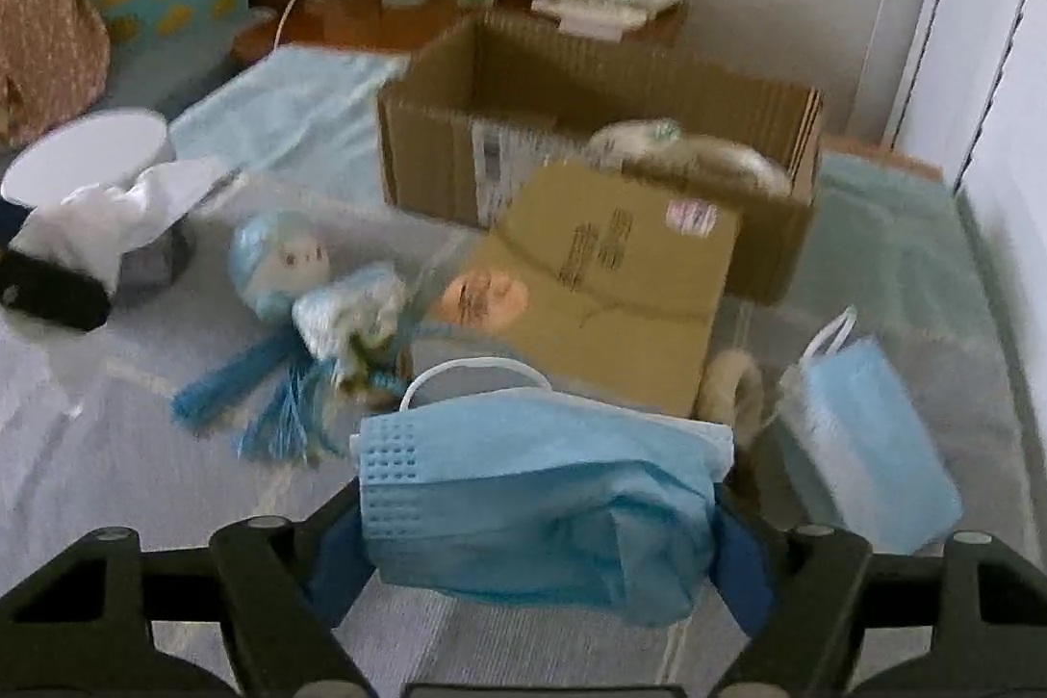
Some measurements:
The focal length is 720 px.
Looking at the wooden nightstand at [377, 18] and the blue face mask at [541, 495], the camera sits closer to the blue face mask.
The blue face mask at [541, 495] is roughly 0.039 m across.
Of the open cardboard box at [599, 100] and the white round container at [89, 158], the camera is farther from the open cardboard box.
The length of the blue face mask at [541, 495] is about 0.060 m.
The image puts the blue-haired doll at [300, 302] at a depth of 0.293 m.
